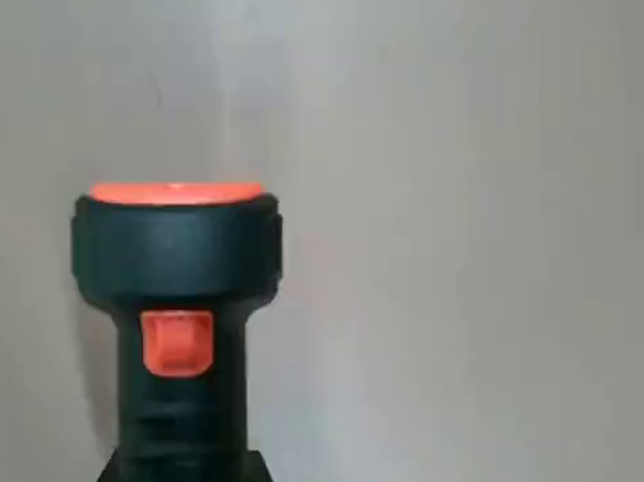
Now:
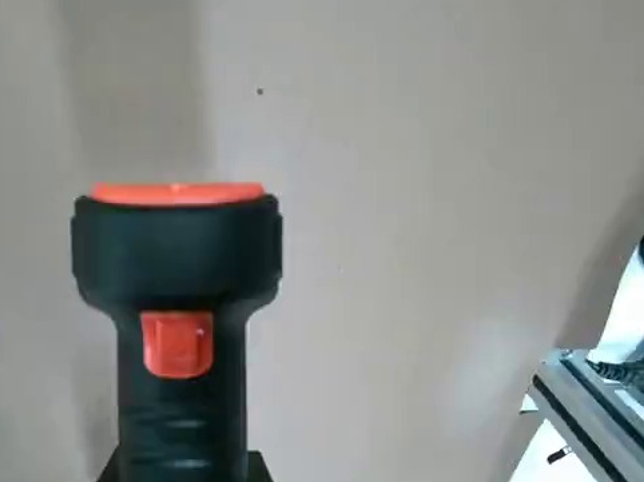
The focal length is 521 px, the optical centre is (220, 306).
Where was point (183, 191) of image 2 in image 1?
moved
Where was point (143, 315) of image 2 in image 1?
moved
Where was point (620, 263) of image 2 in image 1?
out of view
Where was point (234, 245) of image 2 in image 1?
moved
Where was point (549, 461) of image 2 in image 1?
out of view
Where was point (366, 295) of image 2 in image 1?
out of view
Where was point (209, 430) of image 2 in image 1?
moved
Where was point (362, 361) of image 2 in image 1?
out of view
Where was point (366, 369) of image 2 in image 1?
out of view
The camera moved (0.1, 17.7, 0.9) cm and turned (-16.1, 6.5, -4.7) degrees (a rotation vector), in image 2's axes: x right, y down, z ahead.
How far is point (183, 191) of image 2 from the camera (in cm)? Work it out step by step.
Same point in image 1: it moved, so can't triangulate
Estimated depth ≈ 10.9 cm
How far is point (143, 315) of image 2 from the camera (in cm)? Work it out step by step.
Same point in image 1: it moved, so can't triangulate
Estimated depth ≈ 11.0 cm
